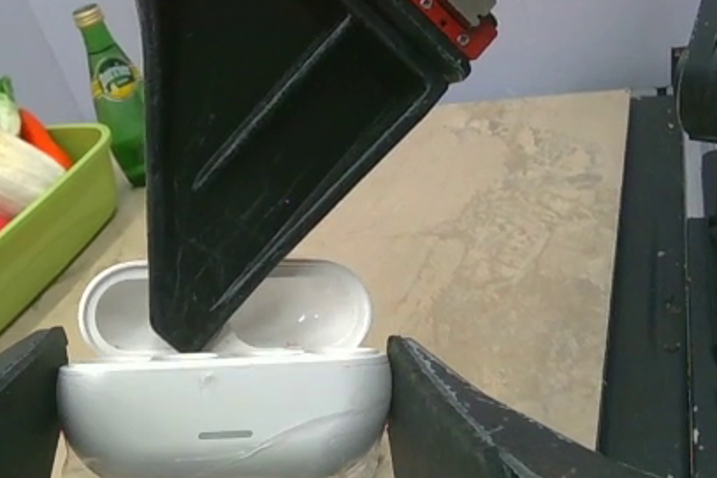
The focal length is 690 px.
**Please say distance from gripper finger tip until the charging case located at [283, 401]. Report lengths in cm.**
It's 2.3 centimeters.

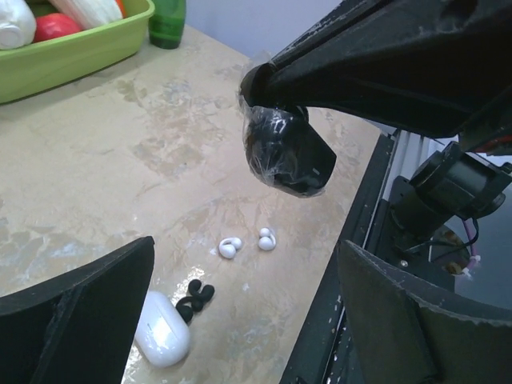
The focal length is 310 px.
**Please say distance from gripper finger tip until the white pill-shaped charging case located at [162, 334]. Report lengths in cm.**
It's 16.3 centimeters.

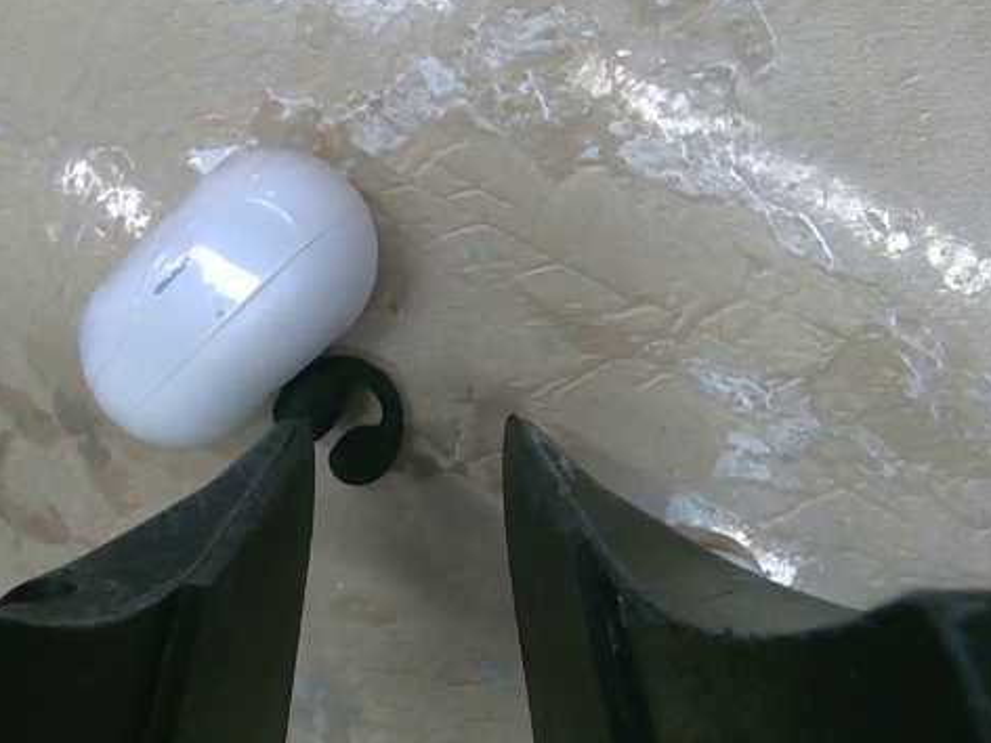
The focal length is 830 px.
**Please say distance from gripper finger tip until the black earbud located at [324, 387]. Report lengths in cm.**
It's 2.4 centimeters.

